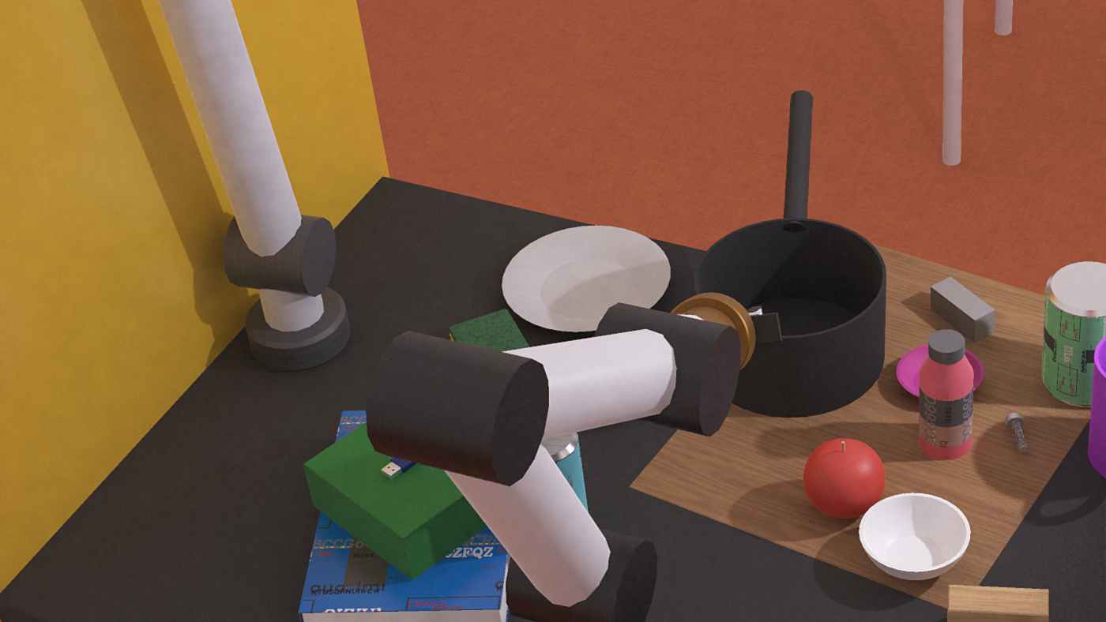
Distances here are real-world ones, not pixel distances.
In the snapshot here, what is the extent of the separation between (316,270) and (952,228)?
150.1 centimetres

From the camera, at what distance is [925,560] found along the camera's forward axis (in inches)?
69.77

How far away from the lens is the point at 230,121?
1.86 metres

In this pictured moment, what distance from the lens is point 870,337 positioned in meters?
1.90

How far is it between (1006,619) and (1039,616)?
0.03 meters

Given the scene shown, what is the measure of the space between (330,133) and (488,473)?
941mm

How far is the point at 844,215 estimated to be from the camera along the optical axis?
3309mm

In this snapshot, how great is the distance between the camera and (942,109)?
349.8cm

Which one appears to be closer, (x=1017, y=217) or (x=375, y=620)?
(x=375, y=620)

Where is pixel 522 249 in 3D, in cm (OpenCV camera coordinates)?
(-3.0, -6.0, 212.7)

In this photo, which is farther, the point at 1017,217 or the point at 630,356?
the point at 1017,217

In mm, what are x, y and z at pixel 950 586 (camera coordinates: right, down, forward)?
(311, 215, 1701)

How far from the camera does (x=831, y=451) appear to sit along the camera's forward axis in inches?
70.83

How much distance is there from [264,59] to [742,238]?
1.567 feet

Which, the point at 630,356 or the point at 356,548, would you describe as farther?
the point at 356,548

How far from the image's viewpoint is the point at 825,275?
79.51 inches

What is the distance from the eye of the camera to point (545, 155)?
3.52m
